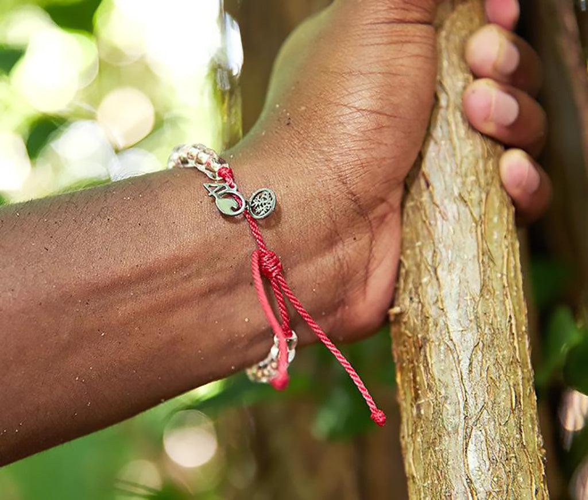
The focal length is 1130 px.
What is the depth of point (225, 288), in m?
0.332
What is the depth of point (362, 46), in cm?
33.7
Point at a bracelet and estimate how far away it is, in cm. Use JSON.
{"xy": [264, 269], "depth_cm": 32.6}
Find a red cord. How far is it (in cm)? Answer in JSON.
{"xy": [285, 331], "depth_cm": 33.1}
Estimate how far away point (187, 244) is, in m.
0.326
